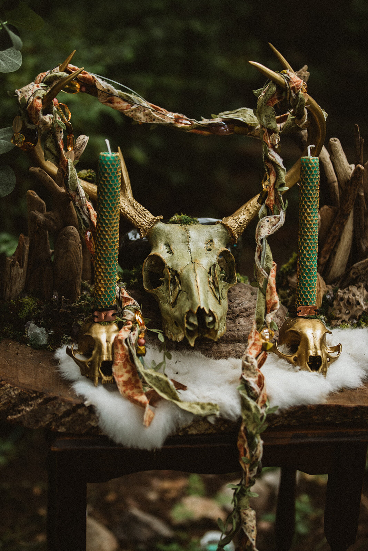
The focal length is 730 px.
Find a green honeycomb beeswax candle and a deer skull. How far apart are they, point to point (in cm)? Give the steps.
Green honeycomb beeswax candle: at (107, 230), depth ~ 81.4 cm
Deer skull: at (190, 278), depth ~ 78.4 cm
Offset in the image plane ~ 10.7 cm
Depth offset = 81.4 - 78.4 = 3.0 cm
Total distance = sqrt(offset in the image plane**2 + depth offset**2) = sqrt(10.7**2 + 3.0**2) = 11.1 cm
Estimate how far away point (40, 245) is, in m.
0.92
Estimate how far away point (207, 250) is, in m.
0.84
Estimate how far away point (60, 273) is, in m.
0.91
